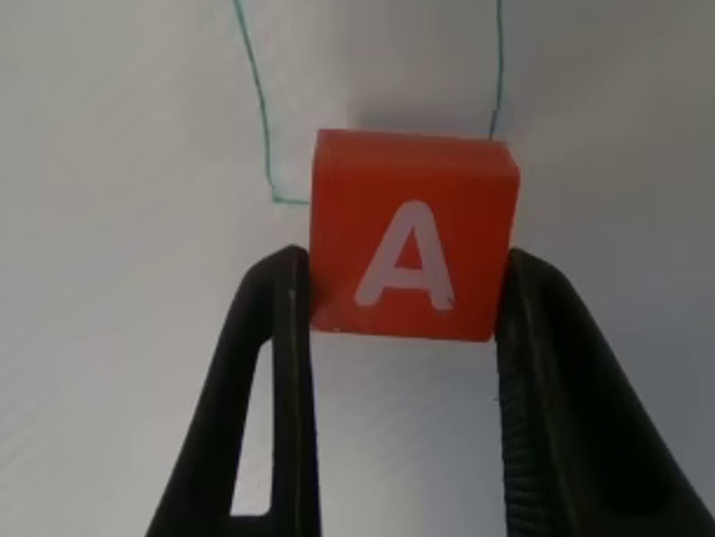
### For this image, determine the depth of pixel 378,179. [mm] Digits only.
110

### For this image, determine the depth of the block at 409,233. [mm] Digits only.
113

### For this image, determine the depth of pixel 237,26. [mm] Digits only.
140

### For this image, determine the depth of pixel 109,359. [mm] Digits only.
172

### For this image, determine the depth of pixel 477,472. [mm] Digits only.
184

